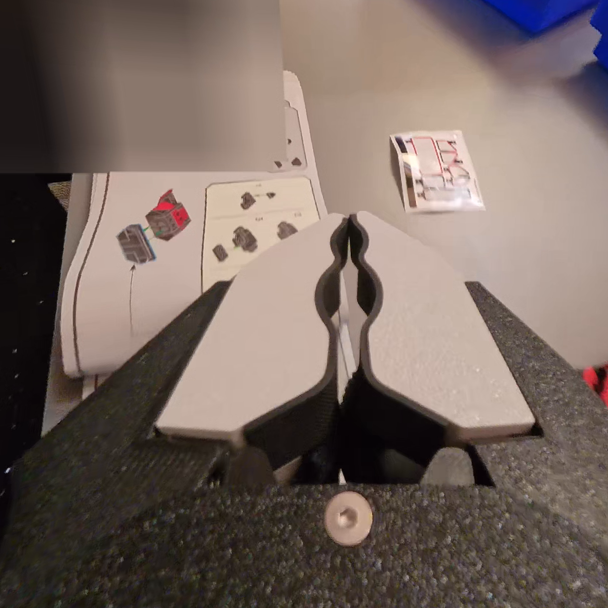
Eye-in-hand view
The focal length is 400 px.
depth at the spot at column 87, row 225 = 219 millimetres
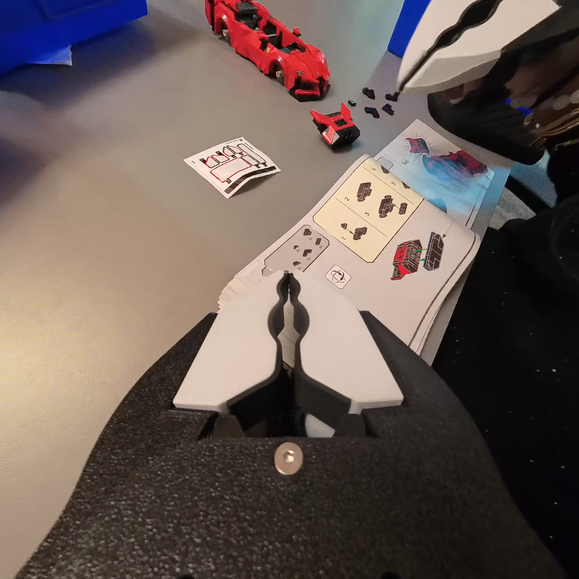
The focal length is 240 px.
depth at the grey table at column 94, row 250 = 153 millimetres
